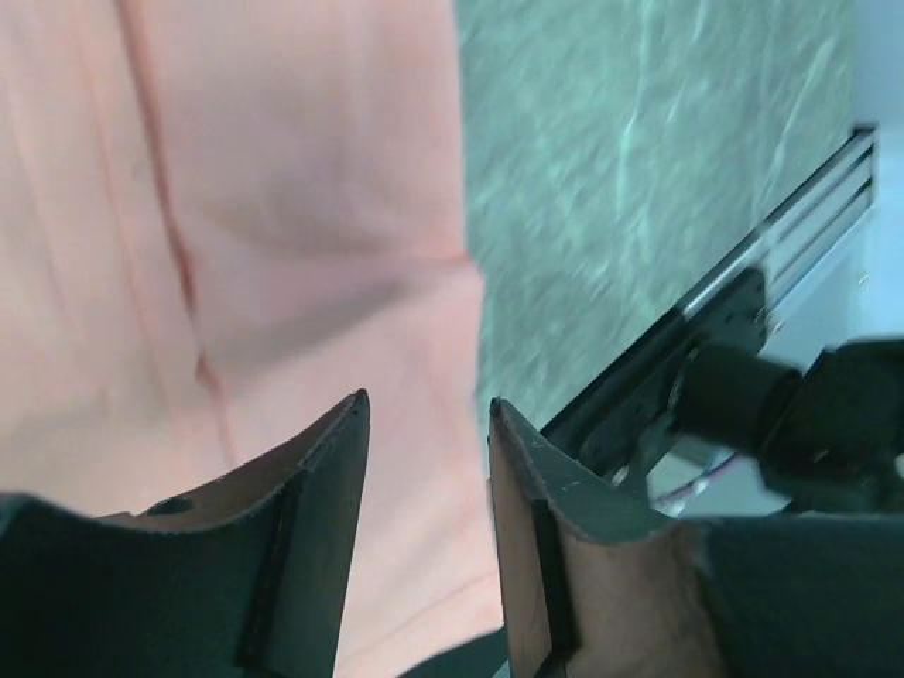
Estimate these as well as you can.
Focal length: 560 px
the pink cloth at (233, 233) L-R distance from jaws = left by 6.4 centimeters
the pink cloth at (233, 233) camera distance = 17.7 centimeters
